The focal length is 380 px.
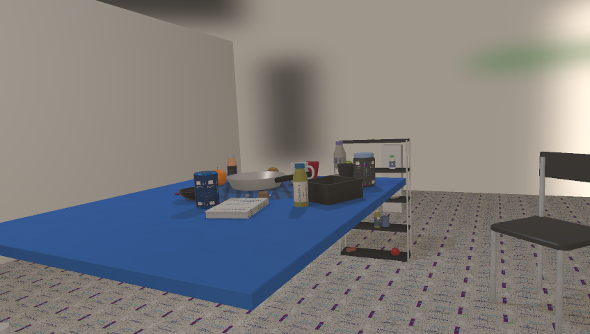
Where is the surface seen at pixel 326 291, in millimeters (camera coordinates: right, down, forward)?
(204, 805, 2479)

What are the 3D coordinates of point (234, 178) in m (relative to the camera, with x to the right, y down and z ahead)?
(-0.255, 0.048, 1.614)

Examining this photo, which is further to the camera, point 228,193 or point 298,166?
point 228,193

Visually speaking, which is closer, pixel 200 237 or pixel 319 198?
pixel 200 237

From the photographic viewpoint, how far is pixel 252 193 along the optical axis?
4.615 ft

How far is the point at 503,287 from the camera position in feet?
7.925

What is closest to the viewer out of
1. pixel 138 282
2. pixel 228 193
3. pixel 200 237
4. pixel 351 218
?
pixel 138 282

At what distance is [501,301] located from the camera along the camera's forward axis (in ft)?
7.349

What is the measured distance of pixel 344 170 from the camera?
1.494 m

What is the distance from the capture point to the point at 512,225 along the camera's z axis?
216.9cm

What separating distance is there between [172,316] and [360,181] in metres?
1.603

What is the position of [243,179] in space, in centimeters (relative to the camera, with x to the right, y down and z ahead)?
(-21.9, 5.2, 165.0)

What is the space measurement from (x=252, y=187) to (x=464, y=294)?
164.2 centimetres

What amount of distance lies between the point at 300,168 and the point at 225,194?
0.395 meters

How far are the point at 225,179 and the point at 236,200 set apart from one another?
0.419 metres

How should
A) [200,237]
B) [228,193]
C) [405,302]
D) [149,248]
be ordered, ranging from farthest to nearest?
[405,302] → [228,193] → [200,237] → [149,248]

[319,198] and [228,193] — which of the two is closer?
[319,198]

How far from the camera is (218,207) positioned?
3.684ft

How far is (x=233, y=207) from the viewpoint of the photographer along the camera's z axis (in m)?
1.104

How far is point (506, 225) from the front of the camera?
2175 millimetres

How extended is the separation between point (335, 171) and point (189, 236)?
840mm

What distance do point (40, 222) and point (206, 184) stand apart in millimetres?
487

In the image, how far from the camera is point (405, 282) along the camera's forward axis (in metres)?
2.556
